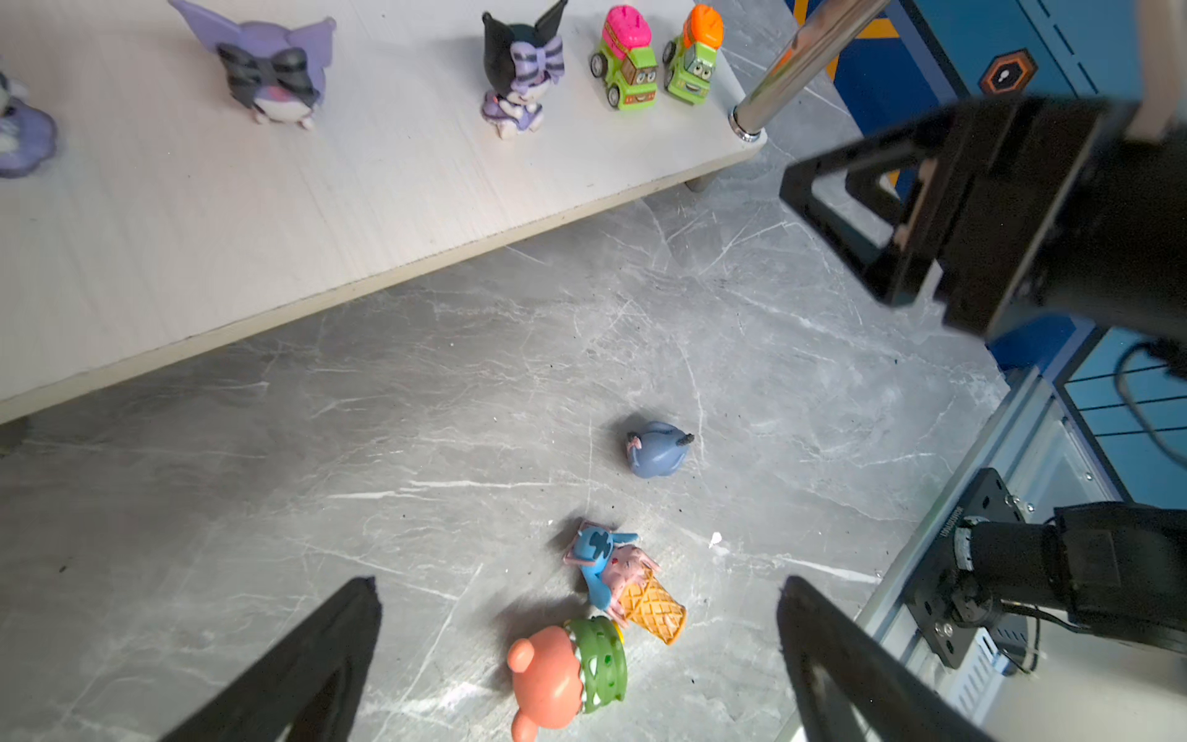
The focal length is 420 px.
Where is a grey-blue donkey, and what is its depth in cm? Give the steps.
Location: (657, 449)
Edges: (627, 450), (690, 450)
Size in the image = 690 - 627 = 63 px
True size: about 4.2 cm
Depth = focal length * true size / size in the image = 420 * 4.2 / 63 = 28.0 cm
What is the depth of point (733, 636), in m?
0.291
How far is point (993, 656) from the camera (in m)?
0.381
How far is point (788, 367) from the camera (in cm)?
37.5
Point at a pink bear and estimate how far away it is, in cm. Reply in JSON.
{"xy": [559, 682], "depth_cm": 20.8}
